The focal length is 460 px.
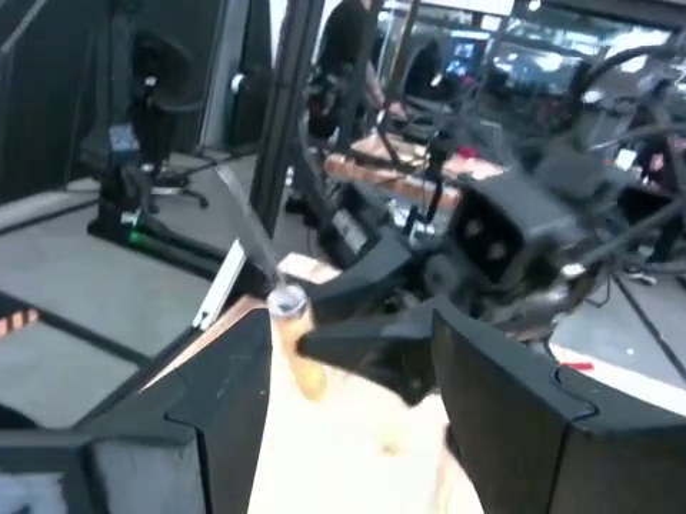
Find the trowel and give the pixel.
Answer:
(277, 309)

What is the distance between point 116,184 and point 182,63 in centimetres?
235.9

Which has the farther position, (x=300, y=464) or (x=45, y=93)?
(x=45, y=93)

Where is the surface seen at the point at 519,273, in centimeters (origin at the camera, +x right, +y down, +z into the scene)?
(8.9, 0.8, 24.1)

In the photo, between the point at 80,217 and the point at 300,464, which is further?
the point at 80,217

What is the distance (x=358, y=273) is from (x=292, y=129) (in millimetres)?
385

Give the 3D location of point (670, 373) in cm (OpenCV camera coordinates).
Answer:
(178.6, 63.7, 262.1)

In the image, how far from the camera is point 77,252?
224.5 centimetres

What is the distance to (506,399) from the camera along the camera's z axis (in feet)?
0.25

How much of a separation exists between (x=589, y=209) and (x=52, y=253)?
245.9 centimetres

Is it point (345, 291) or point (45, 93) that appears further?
point (45, 93)

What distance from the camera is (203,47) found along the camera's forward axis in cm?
316.5

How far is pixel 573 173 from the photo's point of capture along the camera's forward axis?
27.5 centimetres

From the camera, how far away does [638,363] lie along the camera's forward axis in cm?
262.9

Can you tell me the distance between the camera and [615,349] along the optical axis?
271.8 centimetres

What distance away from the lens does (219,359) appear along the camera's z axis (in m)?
0.08

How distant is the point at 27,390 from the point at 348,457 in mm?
1456

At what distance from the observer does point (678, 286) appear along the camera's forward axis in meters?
3.97
